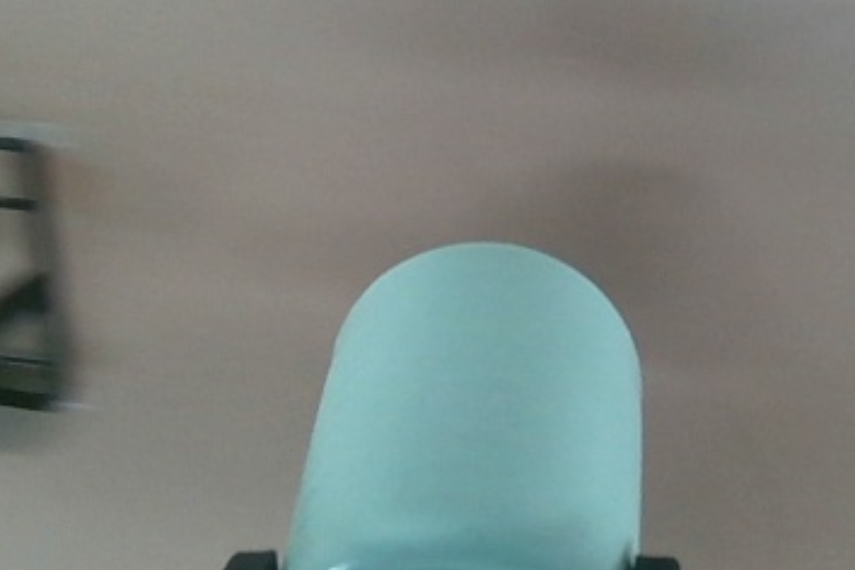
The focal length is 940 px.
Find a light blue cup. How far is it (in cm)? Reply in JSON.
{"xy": [464, 530], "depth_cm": 12.7}
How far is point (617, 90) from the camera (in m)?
0.370
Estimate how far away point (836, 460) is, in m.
0.421
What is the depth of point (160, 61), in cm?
38.6
